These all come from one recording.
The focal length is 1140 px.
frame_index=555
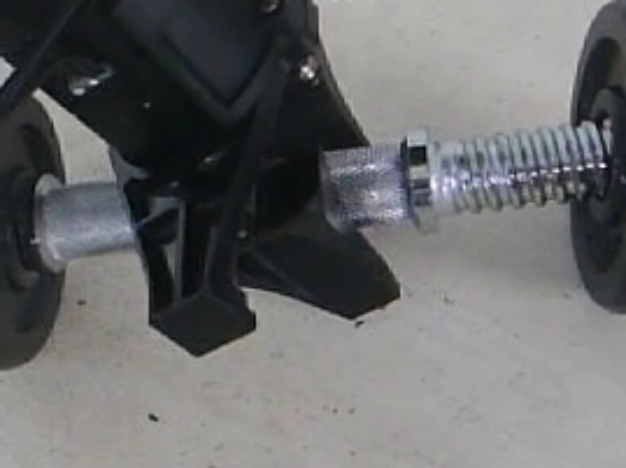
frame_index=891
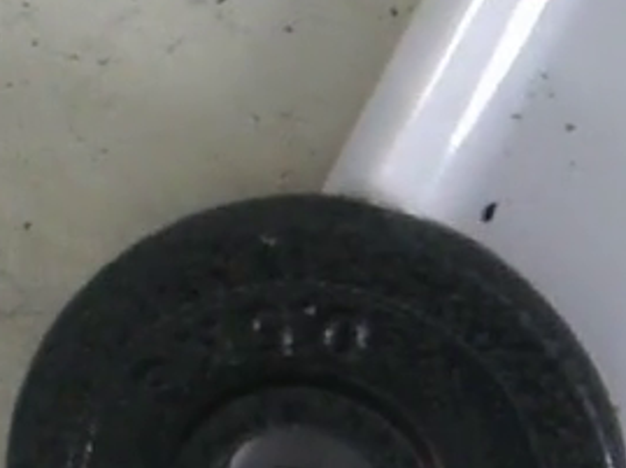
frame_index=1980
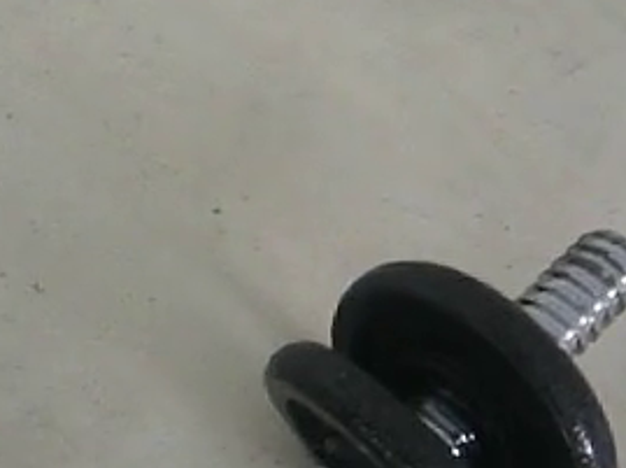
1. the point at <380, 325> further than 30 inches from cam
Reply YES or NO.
NO
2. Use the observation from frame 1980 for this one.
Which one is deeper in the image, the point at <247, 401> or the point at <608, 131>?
the point at <608, 131>
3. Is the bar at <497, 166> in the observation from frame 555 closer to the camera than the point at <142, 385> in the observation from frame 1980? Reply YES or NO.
YES
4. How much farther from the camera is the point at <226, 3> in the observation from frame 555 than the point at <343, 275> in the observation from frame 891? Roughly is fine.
5 inches
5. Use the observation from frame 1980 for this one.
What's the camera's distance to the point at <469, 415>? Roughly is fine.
12 inches
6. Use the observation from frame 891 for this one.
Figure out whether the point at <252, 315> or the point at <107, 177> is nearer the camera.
the point at <252, 315>
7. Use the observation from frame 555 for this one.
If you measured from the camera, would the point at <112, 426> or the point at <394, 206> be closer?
the point at <394, 206>
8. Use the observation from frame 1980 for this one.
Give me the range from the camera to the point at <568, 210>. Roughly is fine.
16 inches
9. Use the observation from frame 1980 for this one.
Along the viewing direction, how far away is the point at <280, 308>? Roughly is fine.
15 inches
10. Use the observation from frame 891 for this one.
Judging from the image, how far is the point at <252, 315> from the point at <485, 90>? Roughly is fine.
2 inches
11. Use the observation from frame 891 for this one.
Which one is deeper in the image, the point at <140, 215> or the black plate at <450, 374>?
the point at <140, 215>
